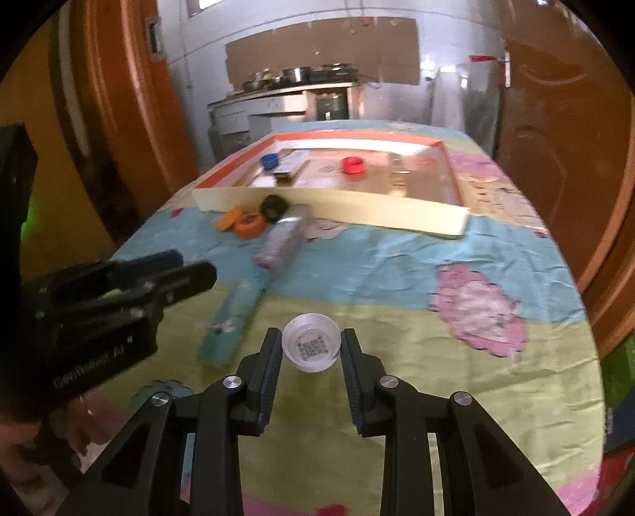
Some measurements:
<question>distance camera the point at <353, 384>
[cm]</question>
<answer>7.9 cm</answer>
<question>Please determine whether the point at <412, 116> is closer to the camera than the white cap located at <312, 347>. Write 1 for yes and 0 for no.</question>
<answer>0</answer>
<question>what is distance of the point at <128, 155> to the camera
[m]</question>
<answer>0.255 m</answer>
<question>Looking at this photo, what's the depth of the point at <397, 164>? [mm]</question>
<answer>263 mm</answer>
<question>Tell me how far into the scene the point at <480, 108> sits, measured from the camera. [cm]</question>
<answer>106.1 cm</answer>
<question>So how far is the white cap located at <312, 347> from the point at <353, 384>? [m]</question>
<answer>0.043 m</answer>
